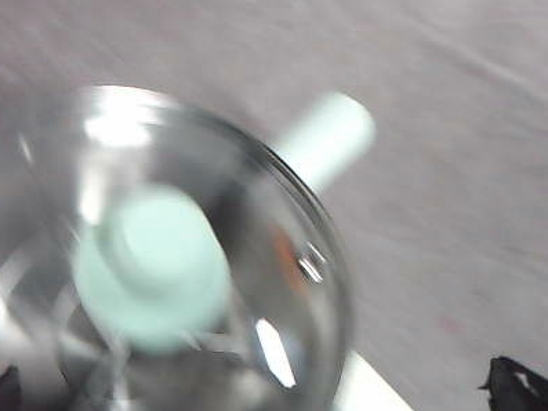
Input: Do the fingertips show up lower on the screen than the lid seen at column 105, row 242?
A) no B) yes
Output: B) yes
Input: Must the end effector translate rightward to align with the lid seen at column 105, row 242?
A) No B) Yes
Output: A) No
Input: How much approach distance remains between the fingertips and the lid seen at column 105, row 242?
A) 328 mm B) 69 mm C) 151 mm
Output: B) 69 mm
